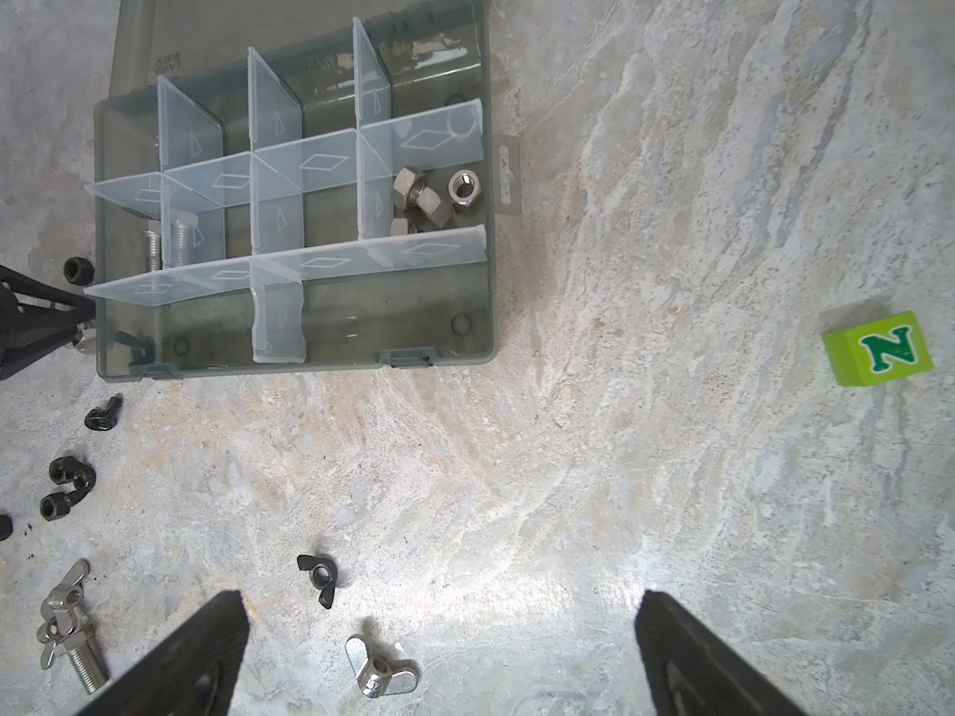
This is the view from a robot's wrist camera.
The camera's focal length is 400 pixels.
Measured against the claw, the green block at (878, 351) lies right.
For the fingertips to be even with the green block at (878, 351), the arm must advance 4.9 inches.
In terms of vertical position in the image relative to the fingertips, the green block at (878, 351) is further up.
